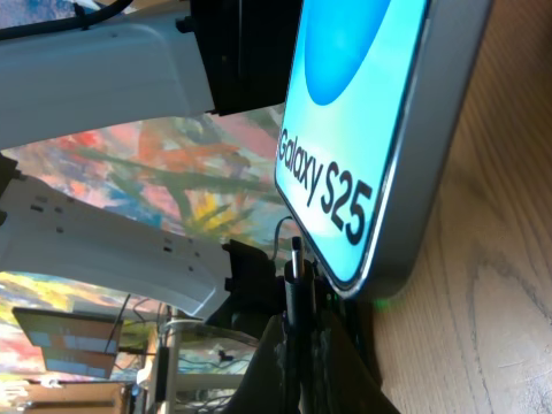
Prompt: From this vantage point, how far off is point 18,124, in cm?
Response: 22.3 cm

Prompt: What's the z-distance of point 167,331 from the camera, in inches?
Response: 58.2 in

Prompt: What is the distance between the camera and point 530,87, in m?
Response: 0.270 m

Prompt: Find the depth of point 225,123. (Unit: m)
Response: 0.960 m

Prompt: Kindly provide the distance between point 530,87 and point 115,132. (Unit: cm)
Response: 92.1 cm

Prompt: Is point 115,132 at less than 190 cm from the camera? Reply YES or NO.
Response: YES

